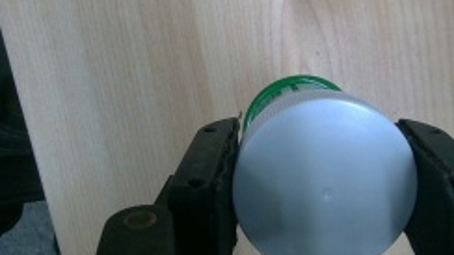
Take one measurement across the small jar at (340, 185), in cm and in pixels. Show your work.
Actual size ~ 4.0 cm
Edges: (236, 160), (413, 204)
Size in pixels = sqrt((413 - 236)**2 + (204 - 160)**2) = 182 px
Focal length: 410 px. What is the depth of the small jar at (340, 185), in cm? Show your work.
Depth = focal length * actual size / size in pixels = 410 * 4.0 / 182 = 9.0 cm
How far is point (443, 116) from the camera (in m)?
0.20
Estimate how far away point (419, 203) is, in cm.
8.7
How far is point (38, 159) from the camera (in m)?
0.19
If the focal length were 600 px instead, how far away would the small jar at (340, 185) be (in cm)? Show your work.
Depth = focal length * actual size / size in pixels = 600 * 4.0 / 182 = 13.2 cm
